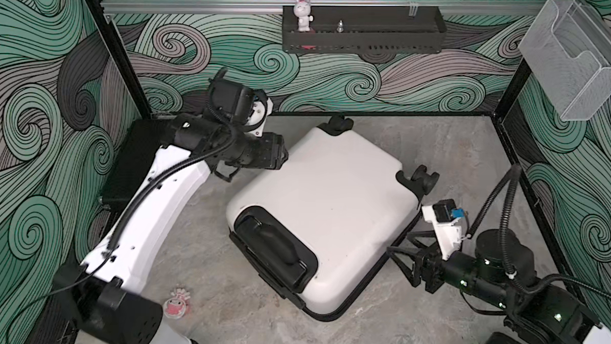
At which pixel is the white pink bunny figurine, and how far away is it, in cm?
(302, 7), 90.1 cm
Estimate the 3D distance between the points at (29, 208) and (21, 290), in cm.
16.0
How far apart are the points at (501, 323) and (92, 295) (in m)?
0.810
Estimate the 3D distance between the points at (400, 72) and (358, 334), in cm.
75.3
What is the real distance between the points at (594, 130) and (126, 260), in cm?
100.6
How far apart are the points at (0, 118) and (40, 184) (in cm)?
17.1
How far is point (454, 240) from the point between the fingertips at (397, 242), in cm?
11.7
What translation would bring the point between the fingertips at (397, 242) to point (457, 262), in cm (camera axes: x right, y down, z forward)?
7.2, 0.6, -10.0
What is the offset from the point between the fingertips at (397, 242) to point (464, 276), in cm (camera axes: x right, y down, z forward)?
7.7, 2.4, -11.4
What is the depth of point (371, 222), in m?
0.741
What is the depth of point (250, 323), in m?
0.820
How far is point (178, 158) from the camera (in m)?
0.489
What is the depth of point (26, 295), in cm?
74.5
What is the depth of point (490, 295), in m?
0.553
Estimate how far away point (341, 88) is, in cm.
120.9
